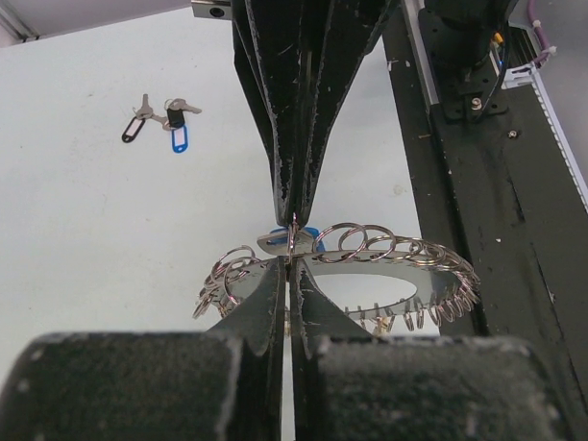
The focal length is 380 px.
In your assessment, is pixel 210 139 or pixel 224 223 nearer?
pixel 224 223

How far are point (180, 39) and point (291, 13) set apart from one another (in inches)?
23.39

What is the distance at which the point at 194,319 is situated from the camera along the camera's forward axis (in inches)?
16.04

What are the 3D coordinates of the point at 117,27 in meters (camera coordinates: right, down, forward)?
(-0.318, -0.348, 0.669)

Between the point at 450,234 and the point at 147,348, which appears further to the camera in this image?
the point at 450,234

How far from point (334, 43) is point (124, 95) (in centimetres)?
56.8

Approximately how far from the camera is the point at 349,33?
4.35 inches

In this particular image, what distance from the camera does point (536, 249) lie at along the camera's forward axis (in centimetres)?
36.6

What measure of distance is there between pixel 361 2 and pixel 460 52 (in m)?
0.401

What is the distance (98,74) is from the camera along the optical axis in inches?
24.47

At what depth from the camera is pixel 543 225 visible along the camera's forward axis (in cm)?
37.4

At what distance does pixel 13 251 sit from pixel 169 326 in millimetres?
266

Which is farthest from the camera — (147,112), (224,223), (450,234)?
(147,112)

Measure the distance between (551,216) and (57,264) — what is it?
575 millimetres

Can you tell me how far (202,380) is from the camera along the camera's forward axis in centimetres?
3.2

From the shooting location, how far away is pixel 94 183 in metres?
0.520

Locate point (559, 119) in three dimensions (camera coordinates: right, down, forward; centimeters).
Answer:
(30.0, -11.4, 42.0)

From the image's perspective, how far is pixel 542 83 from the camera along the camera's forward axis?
445mm

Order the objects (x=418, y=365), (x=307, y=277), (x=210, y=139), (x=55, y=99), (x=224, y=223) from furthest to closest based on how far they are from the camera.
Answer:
(x=55, y=99) → (x=210, y=139) → (x=224, y=223) → (x=307, y=277) → (x=418, y=365)

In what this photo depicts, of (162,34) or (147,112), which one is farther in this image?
(162,34)

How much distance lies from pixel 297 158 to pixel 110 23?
0.785 metres

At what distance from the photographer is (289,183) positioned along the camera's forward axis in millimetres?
143

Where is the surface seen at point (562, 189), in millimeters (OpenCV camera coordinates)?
(278, -32, 385)
